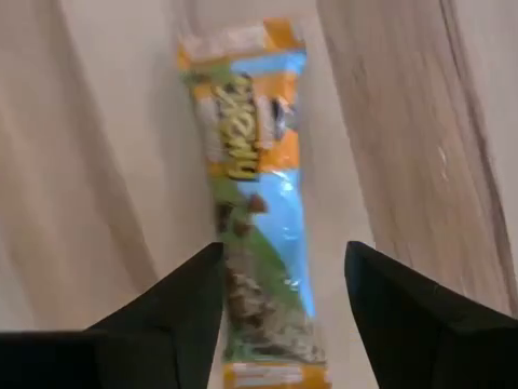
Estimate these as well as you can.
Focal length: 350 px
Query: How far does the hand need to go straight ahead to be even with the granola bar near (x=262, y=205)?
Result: I'd say 1.2 centimeters.
